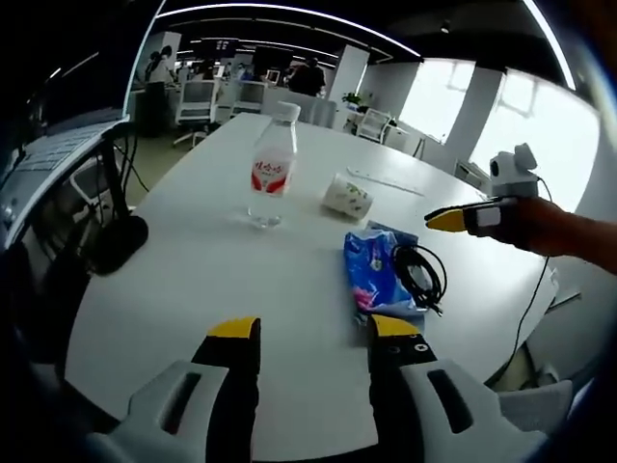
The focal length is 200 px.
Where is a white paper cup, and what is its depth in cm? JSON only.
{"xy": [347, 196], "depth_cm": 33.8}
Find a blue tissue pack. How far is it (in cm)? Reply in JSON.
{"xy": [374, 265], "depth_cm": 26.9}
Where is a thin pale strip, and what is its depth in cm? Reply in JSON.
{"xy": [386, 180], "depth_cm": 59.5}
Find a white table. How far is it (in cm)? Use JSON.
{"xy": [193, 289], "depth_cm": 18.5}
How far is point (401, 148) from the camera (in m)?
3.244
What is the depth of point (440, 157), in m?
1.414
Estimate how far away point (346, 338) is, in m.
0.194
